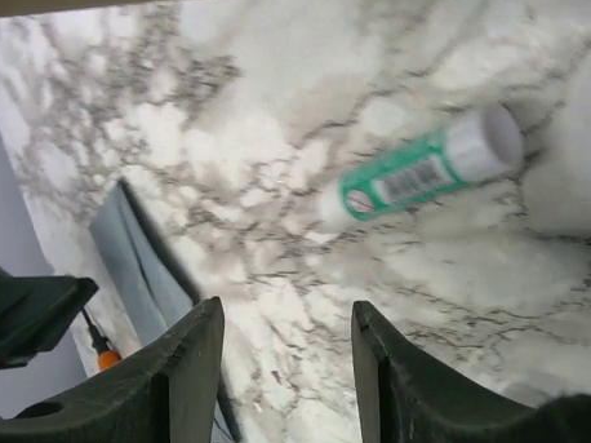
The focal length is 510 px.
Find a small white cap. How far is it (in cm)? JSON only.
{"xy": [484, 149], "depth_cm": 13.4}
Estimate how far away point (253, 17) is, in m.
0.212
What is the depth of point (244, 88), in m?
0.233
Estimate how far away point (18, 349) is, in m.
0.400
